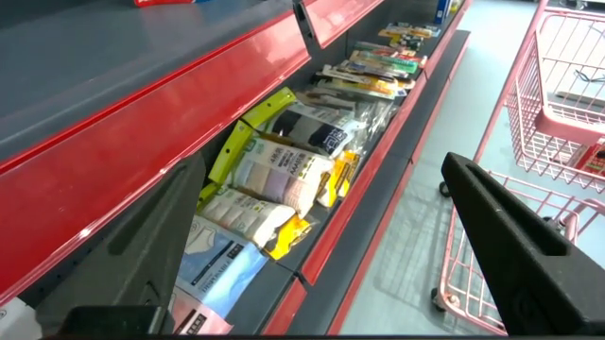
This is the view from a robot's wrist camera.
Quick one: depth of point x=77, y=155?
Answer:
12.8 centimetres
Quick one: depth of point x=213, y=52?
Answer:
18.1 centimetres
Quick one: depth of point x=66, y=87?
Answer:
14.7 centimetres
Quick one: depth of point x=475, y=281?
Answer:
102.6 centimetres
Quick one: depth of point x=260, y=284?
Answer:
51.5 centimetres
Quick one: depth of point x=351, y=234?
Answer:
101.7 centimetres
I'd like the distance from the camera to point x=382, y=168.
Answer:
121.4 centimetres
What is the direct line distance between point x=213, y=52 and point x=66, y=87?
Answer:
7.5 centimetres
